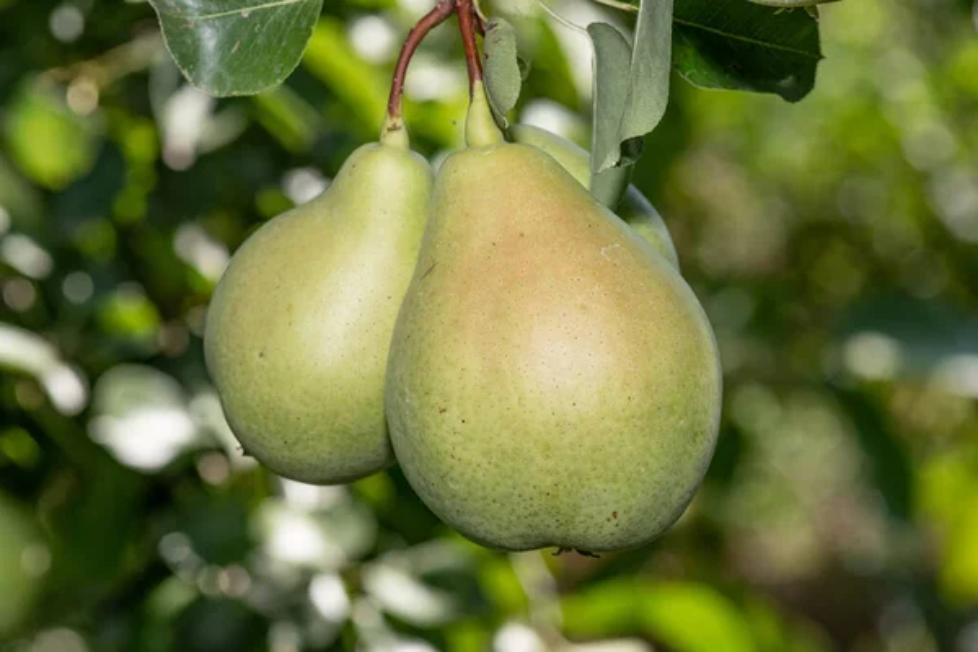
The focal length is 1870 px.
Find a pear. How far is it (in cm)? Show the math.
Location: (546, 362)
Endpoints: (478, 88), (605, 548)
Apparent size = sqrt((605 - 478)^2 + (548 - 88)^2) = 477 px
Real size ≈ 10.3 cm
Distance = focal length * real size / apparent size = 1870 * 10.3 / 477 = 40.4 cm
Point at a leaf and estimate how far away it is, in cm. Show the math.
Location: (608, 110)
Endpoints: (608, 25), (608, 206)
Apparent size = 206 - 25 = 181 px
Real size ≈ 4.1 cm
Distance = focal length * real size / apparent size = 1870 * 4.1 / 181 = 42.4 cm
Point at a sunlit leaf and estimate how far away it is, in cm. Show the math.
Location: (501, 66)
Endpoints: (497, 18), (504, 116)
Apparent size = sqrt((504 - 497)^2 + (116 - 18)^2) = 98 px
Real size ≈ 2.2 cm
Distance = focal length * real size / apparent size = 1870 * 2.2 / 98 = 42.0 cm
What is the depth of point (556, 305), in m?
0.403
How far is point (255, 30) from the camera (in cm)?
44.4
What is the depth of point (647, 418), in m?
0.401
